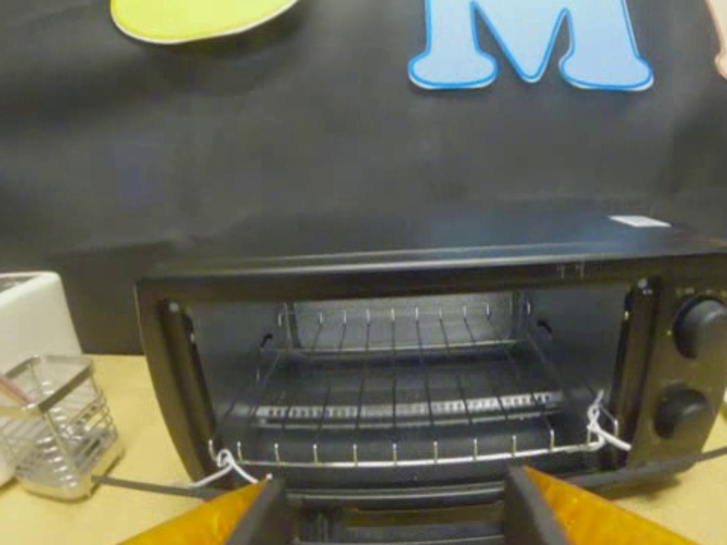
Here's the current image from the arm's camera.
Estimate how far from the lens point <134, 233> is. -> about 60.0 cm
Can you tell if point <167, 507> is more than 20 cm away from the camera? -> yes
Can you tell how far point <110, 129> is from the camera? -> about 56.1 cm
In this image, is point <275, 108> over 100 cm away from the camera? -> no
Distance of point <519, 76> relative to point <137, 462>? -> about 65.9 cm
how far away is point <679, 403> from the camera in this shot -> about 22.9 cm
